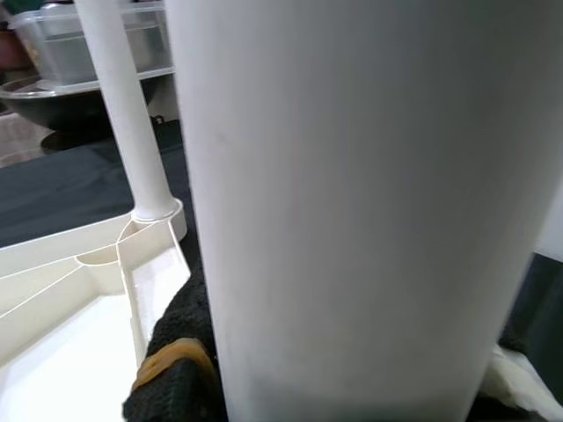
> Depth to pixel (185, 210), please.
A. 70.9 cm B. 37.1 cm
B. 37.1 cm
> Depth to pixel (59, 184), please.
A. 44.9 cm B. 23.5 cm C. 12.3 cm
A. 44.9 cm
> Depth to pixel (497, 377), please.
A. 11.9 cm B. 6.4 cm
B. 6.4 cm
